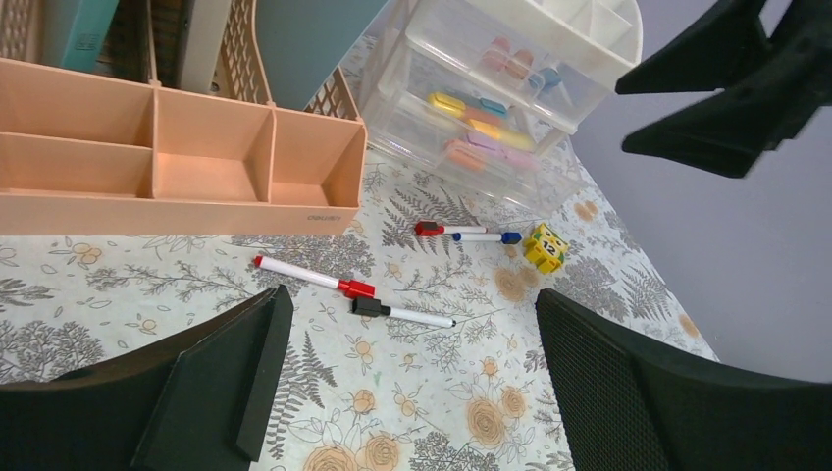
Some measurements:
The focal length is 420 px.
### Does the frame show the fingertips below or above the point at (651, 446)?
In the frame, the fingertips are above the point at (651, 446).

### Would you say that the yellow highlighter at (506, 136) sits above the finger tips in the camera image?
Yes.

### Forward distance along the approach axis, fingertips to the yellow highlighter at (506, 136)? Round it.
Approximately 13 inches.

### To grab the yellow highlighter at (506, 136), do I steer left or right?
Right, as far as I can tell.

